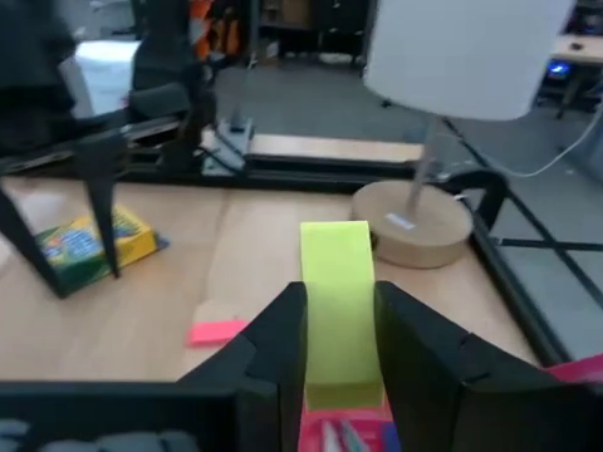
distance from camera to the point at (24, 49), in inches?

Approximately 6.8 in.

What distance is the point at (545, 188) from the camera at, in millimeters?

2463 mm, roughly.

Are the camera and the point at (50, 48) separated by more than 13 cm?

yep

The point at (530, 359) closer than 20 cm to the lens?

nope

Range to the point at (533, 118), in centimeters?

354.0 cm or so.

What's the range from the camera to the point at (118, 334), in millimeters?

Around 337 mm.

